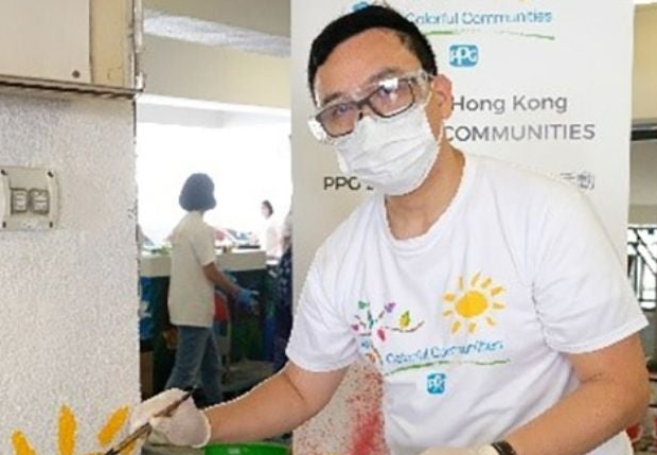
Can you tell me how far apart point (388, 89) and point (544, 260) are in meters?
0.33

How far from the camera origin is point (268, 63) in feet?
24.4

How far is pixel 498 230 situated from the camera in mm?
1207

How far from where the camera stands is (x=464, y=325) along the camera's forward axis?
1.22 m

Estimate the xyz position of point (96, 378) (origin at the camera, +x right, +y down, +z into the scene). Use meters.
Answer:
(-0.38, 0.25, 1.33)

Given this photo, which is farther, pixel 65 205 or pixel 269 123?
pixel 269 123

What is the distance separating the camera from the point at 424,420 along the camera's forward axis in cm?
129

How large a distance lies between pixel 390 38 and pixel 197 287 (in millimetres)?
3302

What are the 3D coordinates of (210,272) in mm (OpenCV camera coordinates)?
(-634, 239, 4339)

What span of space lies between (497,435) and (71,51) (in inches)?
33.9

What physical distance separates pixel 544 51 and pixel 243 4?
8.15ft

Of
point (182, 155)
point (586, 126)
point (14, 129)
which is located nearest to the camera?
point (14, 129)

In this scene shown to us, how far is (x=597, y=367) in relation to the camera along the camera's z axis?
1123mm

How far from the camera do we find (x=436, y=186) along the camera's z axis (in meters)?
1.26

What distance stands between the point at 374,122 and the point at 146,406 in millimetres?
540

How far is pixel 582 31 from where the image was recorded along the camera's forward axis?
1.85 metres

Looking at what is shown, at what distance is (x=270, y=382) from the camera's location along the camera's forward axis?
140 cm

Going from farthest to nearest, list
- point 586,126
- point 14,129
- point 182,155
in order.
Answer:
point 182,155
point 586,126
point 14,129

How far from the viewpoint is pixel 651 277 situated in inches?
184

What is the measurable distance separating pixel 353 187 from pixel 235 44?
277cm

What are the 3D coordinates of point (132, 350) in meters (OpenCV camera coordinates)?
(-0.34, 0.21, 1.39)

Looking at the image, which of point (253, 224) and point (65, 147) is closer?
point (65, 147)
